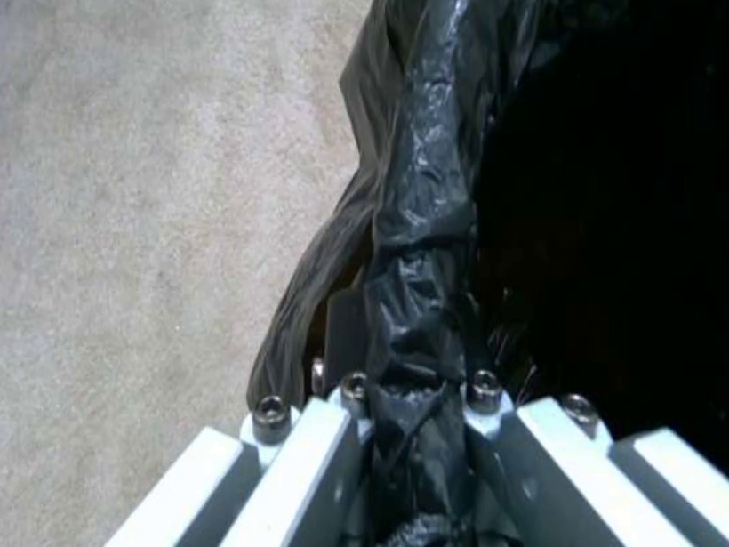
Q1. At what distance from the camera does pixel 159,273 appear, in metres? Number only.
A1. 0.508

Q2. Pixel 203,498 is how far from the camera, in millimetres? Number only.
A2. 71

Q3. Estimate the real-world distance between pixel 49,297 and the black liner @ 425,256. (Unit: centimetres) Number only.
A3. 53.6

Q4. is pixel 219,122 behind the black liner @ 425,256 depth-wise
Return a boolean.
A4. True

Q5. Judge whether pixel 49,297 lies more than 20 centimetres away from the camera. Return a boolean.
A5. True

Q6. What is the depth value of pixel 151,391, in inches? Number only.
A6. 18.3

